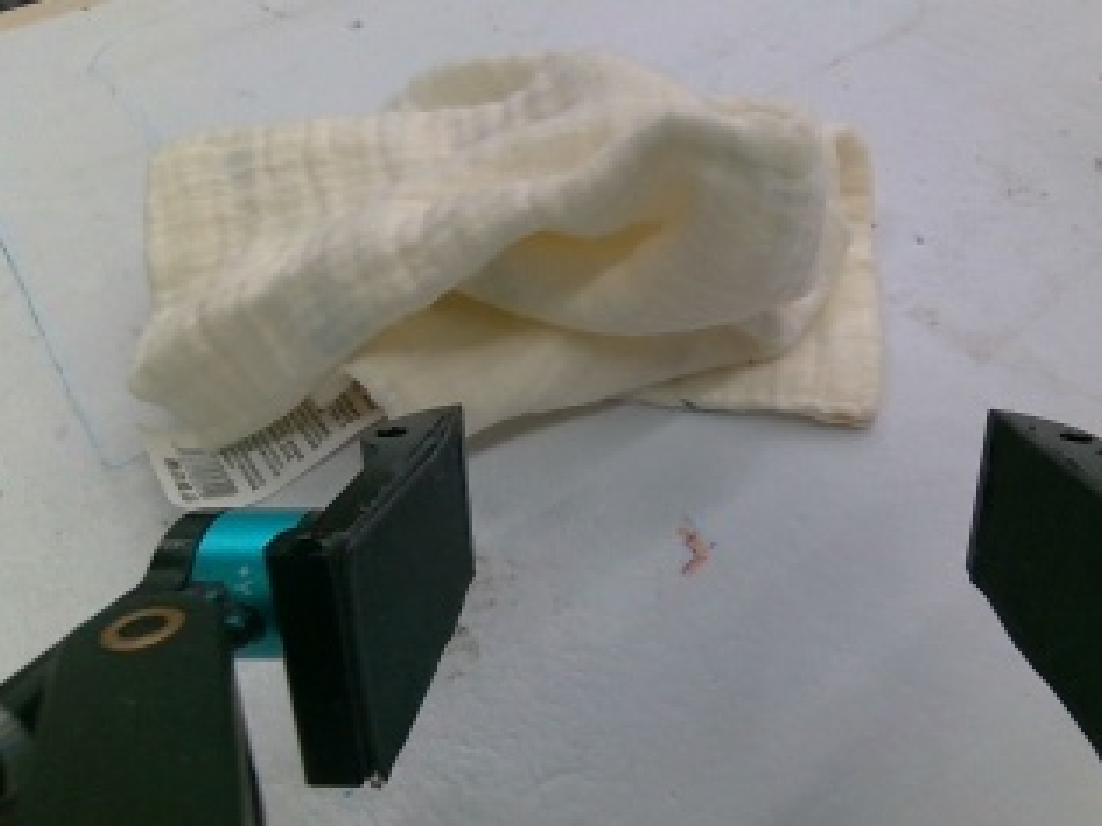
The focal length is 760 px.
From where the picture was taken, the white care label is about 17.3 centimeters away.
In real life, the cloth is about 18.4 centimeters long.
